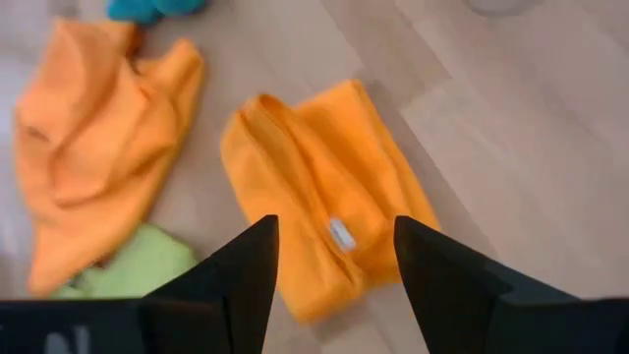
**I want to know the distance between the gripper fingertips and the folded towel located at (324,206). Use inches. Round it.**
5

